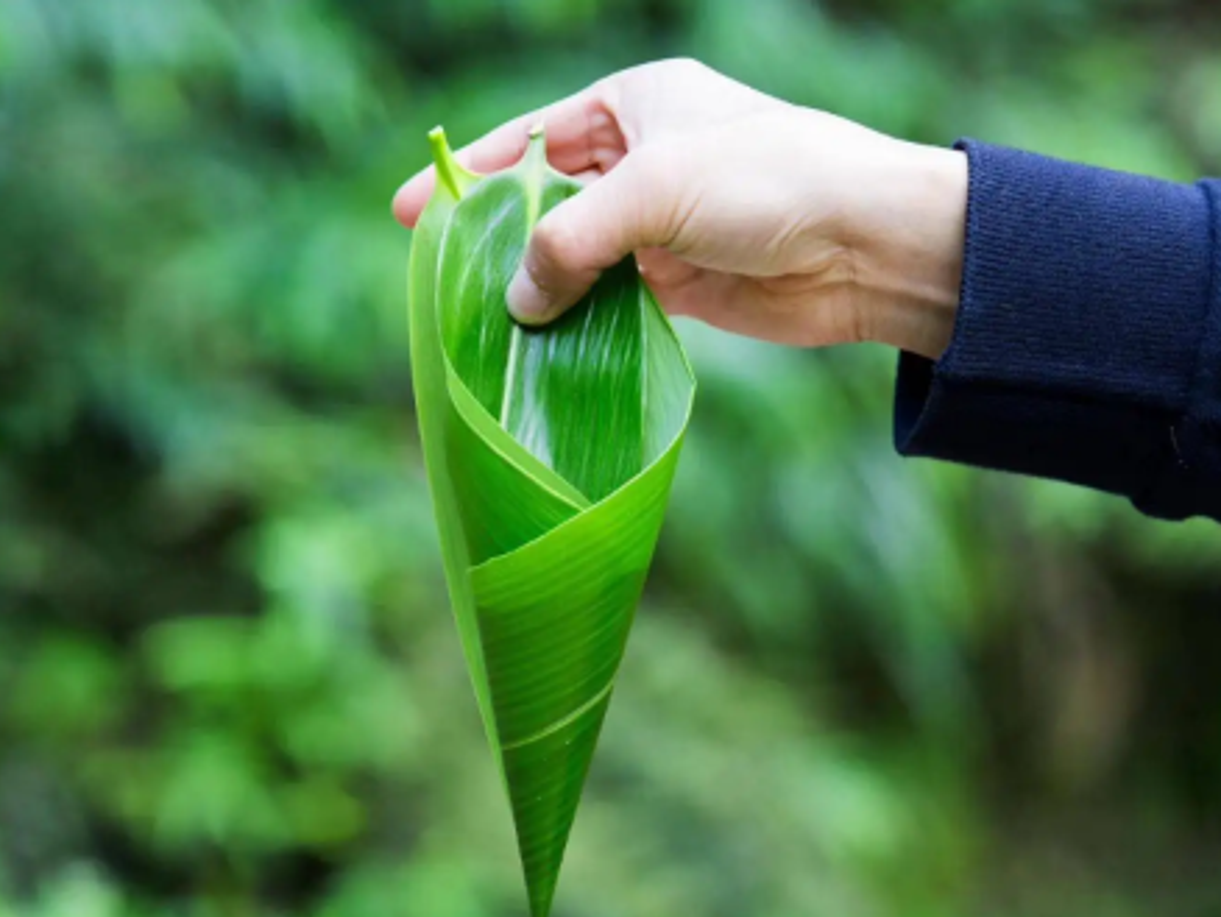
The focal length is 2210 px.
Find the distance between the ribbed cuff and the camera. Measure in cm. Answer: 65.0 cm
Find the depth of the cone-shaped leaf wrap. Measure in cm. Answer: 54.3 cm
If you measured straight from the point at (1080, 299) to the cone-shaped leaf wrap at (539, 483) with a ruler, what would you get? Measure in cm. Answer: 19.7 cm
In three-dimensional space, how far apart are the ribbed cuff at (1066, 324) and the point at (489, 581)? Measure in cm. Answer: 21.0 cm
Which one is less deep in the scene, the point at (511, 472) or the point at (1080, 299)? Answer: The point at (511, 472)
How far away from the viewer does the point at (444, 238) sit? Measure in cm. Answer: 59.7 cm
